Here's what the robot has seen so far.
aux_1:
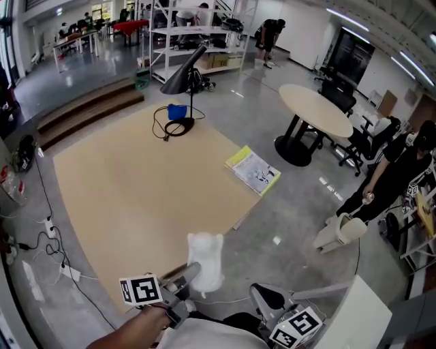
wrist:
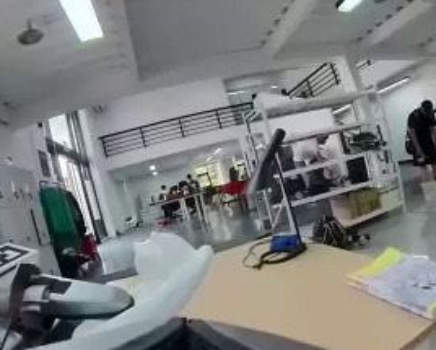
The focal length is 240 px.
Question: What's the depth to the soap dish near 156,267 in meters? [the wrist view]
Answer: The camera is 0.18 metres from the soap dish near 156,267.

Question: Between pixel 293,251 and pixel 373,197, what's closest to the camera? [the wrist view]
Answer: Pixel 293,251 is closer.

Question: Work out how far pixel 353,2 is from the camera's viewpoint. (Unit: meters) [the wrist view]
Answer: 1.89 metres or so.

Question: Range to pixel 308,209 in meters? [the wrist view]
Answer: Roughly 3.35 metres from the viewpoint.

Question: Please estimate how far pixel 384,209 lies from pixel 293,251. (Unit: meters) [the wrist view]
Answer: ~2.55 metres

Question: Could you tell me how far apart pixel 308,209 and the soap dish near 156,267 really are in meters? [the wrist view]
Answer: 3.45 metres or so.

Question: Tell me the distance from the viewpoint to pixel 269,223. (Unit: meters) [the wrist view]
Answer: It's roughly 3.06 metres from the lens.

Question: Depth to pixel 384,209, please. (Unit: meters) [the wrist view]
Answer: About 2.73 metres.

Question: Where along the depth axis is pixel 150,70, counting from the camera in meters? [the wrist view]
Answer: 2.76 metres, roughly.

